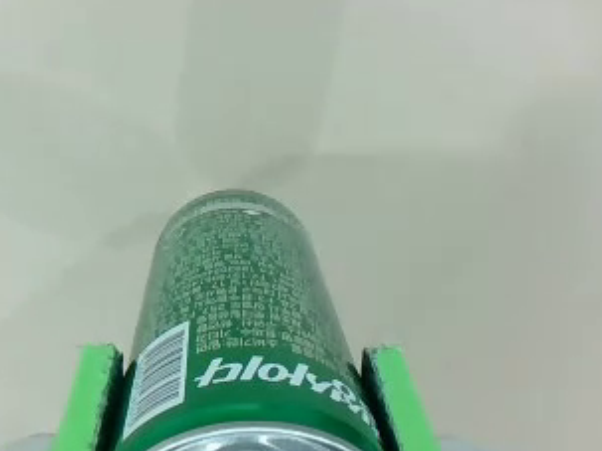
Depth estimate for the spot at column 450, row 394, please. Use mm. No need to be exact. Number only.
306
What is the distance between the spot at column 418, row 257 and the spot at column 563, row 370, measured point to point, in mm? No need to be exact. Number only.
96
Kindly provide the distance between the spot at column 106, row 150 and the can at column 235, row 320. Use mm. No need to be exact. Number only.
143
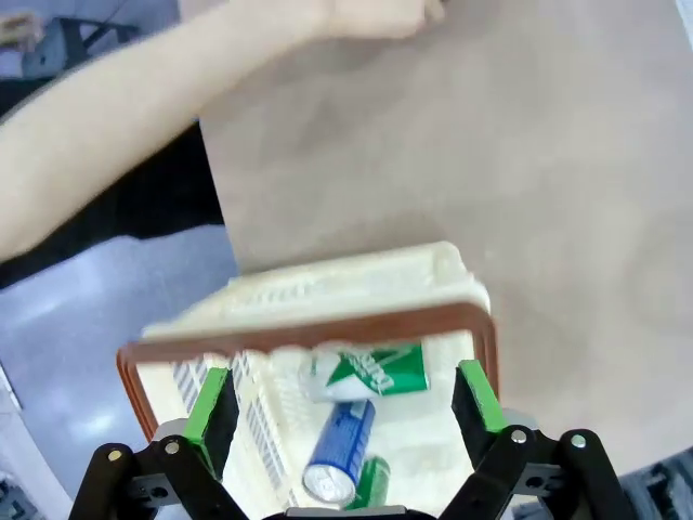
Depth estimate for the basket at column 326, row 330, please. Use mm. No need to be exact. Number only.
208
What is the distance between the green can at column 368, row 372 and the spot at column 245, row 280, measured point to point, in mm? No need to be exact. Number only.
163
Kindly provide the distance between the basket at column 326, row 330 and the spot at column 225, row 111. Use mm. No need to be exact. Number only.
300
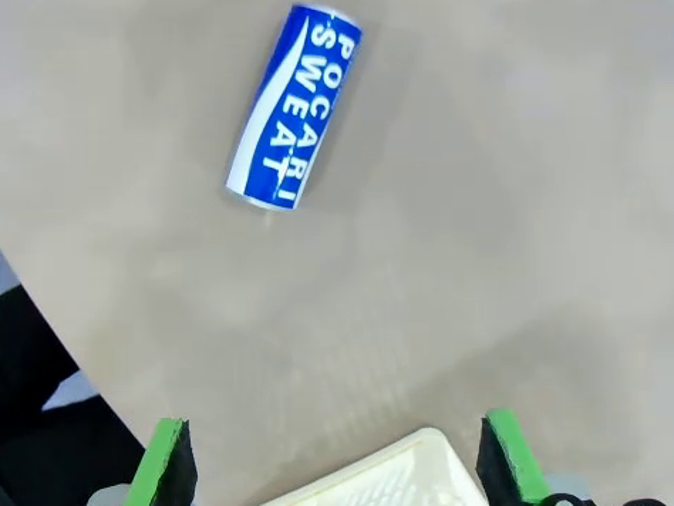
Depth estimate for the can at column 293, row 147, please. Use mm. No need to be exact. Number only.
321
What is the distance between the spot at column 270, row 243 and the can at column 293, row 147, measured point to point, in mm? No need to be exact. Number only.
88
Kindly provide the distance between the spot at column 459, row 459 and the spot at column 609, row 408. Use mm. No need to be exact. Number only.
137
